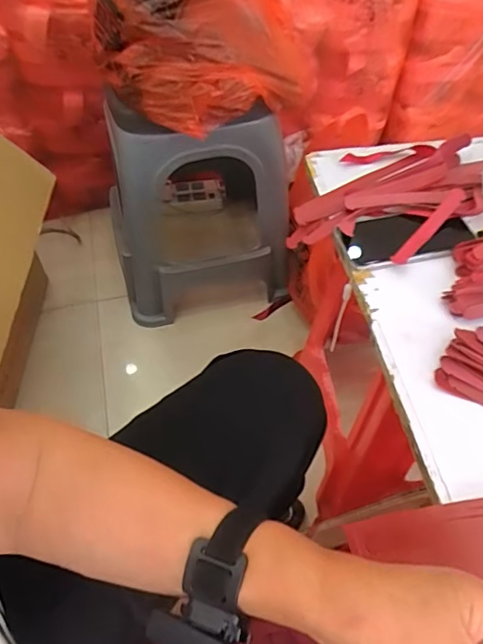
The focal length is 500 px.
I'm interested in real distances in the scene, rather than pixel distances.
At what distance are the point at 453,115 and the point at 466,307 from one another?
1.065m

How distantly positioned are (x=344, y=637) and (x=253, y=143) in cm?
81.2

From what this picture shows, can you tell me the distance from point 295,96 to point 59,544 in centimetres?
75.4

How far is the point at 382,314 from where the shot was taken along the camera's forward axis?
55.1cm

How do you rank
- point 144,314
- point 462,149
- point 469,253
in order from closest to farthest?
point 469,253
point 462,149
point 144,314

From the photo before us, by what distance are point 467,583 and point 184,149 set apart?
2.495ft

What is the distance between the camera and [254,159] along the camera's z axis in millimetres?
933

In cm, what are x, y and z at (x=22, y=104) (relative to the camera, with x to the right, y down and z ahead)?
(-45.8, -45.7, 107.5)

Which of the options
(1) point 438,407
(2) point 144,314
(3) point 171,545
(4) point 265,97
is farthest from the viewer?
(2) point 144,314

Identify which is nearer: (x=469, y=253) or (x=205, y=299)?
(x=469, y=253)

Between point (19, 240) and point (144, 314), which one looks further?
point (144, 314)

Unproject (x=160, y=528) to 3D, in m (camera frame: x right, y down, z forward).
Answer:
(-0.051, 0.129, 0.314)

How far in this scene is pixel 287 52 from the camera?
0.831m

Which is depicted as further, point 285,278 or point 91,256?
point 91,256

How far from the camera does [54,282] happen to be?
4.137ft

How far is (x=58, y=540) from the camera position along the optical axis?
1.094 feet

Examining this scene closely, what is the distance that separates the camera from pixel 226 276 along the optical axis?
107.7cm

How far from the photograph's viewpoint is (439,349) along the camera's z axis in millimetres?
511

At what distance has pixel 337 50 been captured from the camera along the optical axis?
1144mm

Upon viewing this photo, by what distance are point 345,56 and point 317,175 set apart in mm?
636

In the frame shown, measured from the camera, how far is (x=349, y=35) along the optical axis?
1118mm

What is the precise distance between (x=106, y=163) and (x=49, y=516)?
3.568 feet

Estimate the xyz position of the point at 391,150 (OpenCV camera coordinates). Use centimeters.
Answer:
(21.6, -24.7, 71.8)
